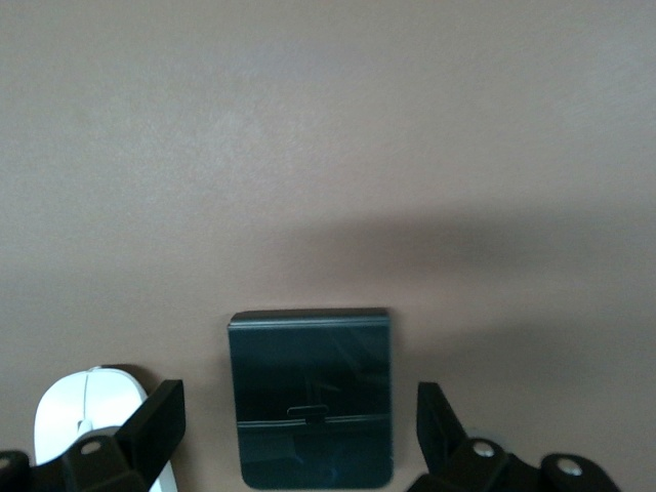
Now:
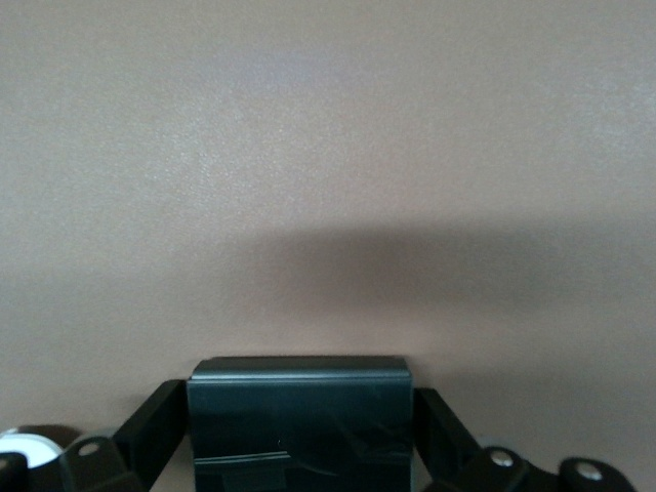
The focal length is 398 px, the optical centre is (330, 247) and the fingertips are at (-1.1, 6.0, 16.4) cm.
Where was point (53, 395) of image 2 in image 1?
[124, 341]
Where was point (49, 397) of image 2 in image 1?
[121, 343]
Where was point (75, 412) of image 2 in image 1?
[141, 354]
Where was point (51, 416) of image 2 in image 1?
[123, 358]
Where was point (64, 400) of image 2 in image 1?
[132, 345]
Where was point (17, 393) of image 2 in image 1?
[98, 340]
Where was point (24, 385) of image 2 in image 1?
[102, 335]
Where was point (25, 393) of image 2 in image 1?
[103, 340]
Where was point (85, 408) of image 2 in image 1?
[149, 351]
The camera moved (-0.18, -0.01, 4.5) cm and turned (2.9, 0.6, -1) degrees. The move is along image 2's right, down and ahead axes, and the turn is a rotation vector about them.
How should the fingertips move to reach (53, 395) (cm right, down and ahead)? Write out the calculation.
In image 1: (124, 341)
Lens distortion: small
Corrected for the turn = (124, 341) rotated by (-2.9, -0.6, 1) degrees = (114, 359)
Parallax in x = 114 − 53 = 61 px
Pixels from centre = 114 − 330 = -216 px
Depth = (focal length × move right − pixels from centre × move ahead) / parallax = (398 × (-0.18) − (-216) × 4.5) / 61 = (-71.64 − (-972)) / 61 = 900.36 / 61 = 14.8 cm
Right of the camera = (x − centre x) × depth / focal length = (53 − 330) × 14.8 / 398 = -10.3 cm
Down from the camera = (y − centre y) × depth / focal length = (395 − 247) × 14.8 / 398 = 5.5 cm
Offset = (right, down, depth) − fingertips = (-10.3, 5.5, 14.8) − (-1.1, 6.0, 16.4) = (-9.2, -0.5, -1.6) cm
Between the fingers? no
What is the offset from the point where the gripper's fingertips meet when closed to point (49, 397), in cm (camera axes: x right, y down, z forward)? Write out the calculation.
In image 1: (121, 343)
Lens distortion: small
Corrected for the turn = (121, 343) rotated by (-2.9, -0.6, 1) degrees = (111, 361)
Parallax in x = 111 − 49 = 62 px
Pixels from centre = 111 − 330 = -219 px
Depth = (focal length × move right − pixels from centre × move ahead) / parallax = (398 × (-0.18) − (-219) × 4.5) / 62 = (-71.64 − (-985.5)) / 62 = 913.86 / 62 = 14.7 cm
Right of the camera = (x − centre x) × depth / focal length = (49 − 330) × 14.7 / 398 = -10.4 cm
Down from the camera = (y − centre y) × depth / focal length = (397 − 247) × 14.7 / 398 = 5.5 cm
Offset = (right, down, depth) − fingertips = (-10.4, 5.5, 14.7) − (-1.1, 6.0, 16.4) = (-9.3, -0.5, -1.7) cm
Between the fingers? no
